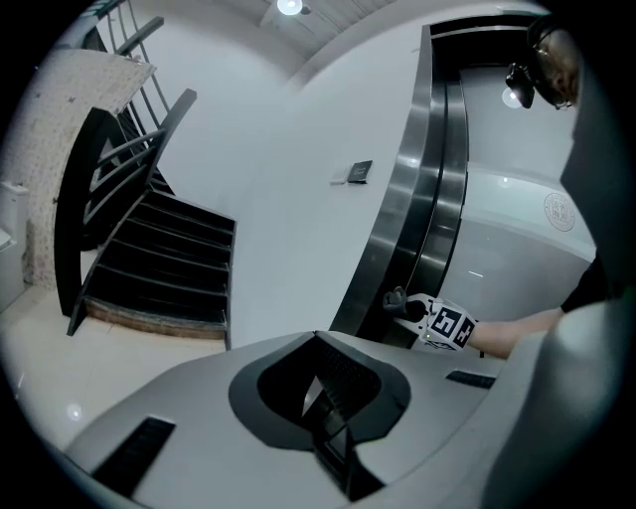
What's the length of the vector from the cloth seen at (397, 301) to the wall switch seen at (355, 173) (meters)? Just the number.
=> 0.483
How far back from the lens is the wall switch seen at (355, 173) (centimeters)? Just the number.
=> 54.6
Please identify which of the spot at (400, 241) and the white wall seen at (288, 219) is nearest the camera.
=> spot at (400, 241)
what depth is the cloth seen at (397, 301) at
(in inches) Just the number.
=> 13.5
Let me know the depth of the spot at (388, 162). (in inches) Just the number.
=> 17.8
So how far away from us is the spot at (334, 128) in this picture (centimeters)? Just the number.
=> 73.8
